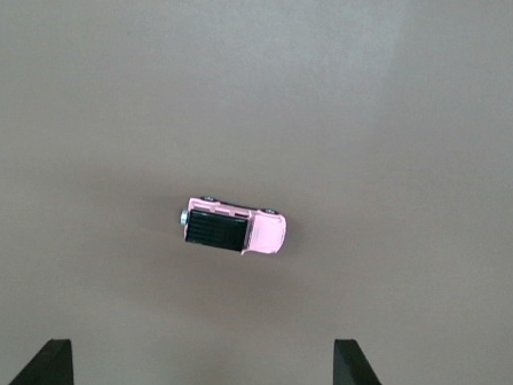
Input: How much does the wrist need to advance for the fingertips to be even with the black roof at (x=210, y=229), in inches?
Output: It's 14.5 inches.
